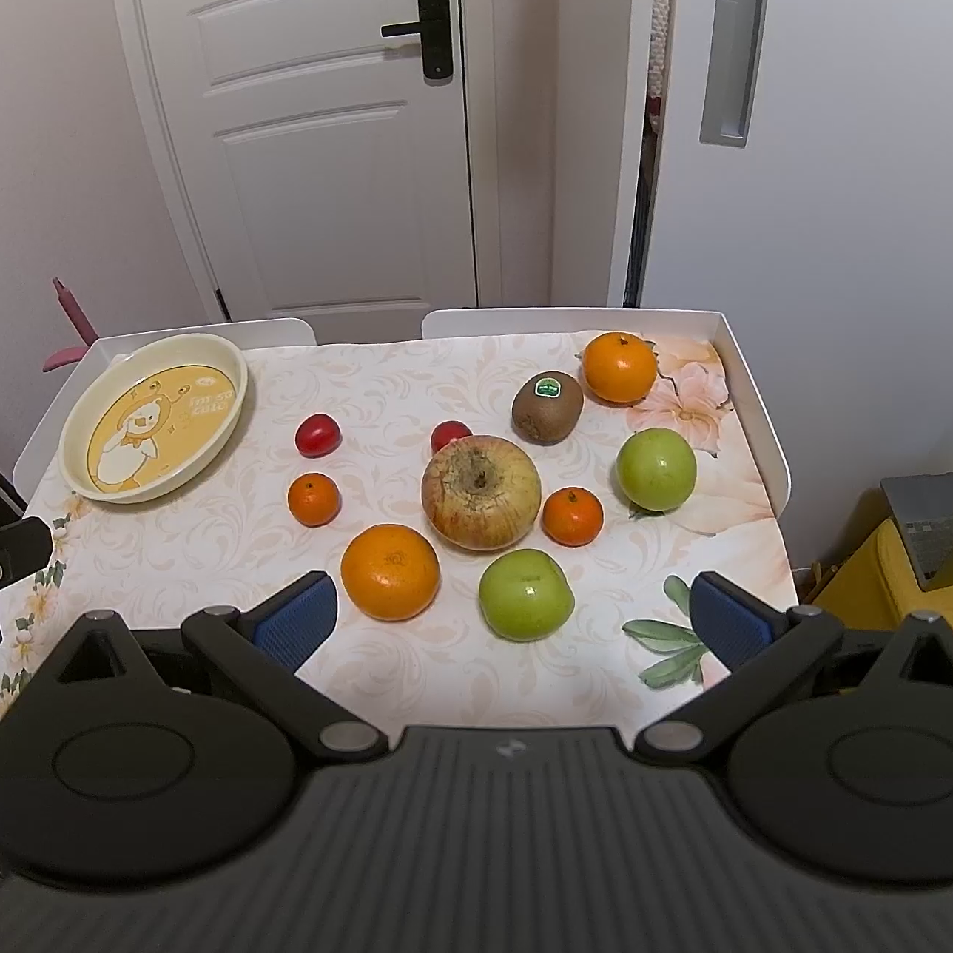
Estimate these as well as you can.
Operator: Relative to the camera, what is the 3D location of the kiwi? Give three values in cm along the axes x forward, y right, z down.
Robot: (39.8, 2.9, -2.8)
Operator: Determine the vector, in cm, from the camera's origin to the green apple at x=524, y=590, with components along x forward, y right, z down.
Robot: (29.0, 0.8, 7.8)
